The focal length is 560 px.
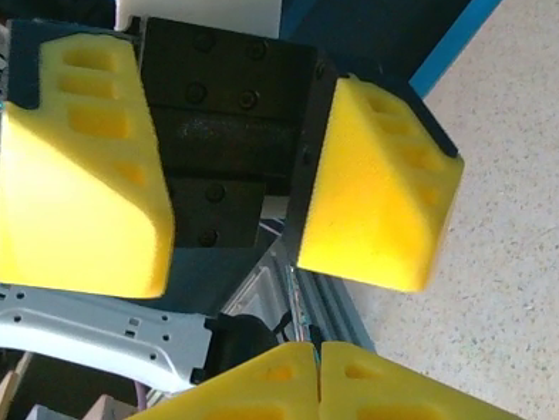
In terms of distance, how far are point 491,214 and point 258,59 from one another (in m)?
0.400

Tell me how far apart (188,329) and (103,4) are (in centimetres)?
33.0

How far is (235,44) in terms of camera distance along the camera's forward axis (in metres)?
0.158

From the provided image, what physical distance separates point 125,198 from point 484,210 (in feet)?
1.557

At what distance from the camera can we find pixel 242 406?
0.074 meters

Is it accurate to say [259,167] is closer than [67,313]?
Yes

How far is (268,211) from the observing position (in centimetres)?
18.9

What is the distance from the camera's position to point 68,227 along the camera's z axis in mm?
96

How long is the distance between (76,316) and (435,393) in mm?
436

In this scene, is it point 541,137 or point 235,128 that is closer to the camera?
point 235,128

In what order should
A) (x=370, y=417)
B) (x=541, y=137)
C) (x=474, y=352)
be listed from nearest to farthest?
(x=370, y=417) → (x=474, y=352) → (x=541, y=137)

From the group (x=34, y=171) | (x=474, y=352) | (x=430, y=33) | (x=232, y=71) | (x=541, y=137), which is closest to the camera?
(x=34, y=171)

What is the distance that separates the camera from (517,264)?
45.3 centimetres

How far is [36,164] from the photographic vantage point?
0.095m

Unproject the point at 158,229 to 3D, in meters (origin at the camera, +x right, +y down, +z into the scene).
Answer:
(-0.019, 0.003, 0.090)

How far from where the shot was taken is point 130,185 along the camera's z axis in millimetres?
92

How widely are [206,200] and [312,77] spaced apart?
0.049 metres

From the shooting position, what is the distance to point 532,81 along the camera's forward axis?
536mm

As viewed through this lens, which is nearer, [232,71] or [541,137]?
[232,71]

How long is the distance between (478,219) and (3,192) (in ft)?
1.565

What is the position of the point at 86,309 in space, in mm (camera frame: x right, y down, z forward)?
(-157, 80, 471)

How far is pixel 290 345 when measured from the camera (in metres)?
0.090

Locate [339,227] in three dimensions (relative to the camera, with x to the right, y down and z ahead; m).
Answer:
(0.015, 0.004, 0.141)
